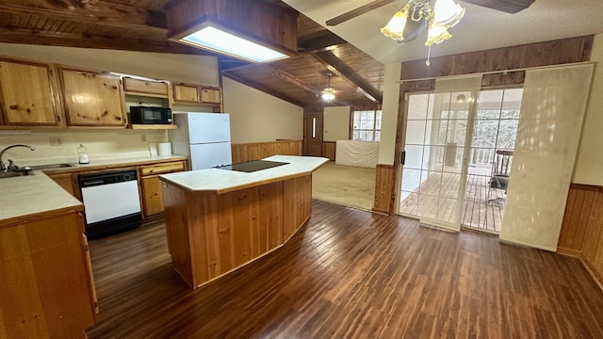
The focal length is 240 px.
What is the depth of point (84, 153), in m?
3.078
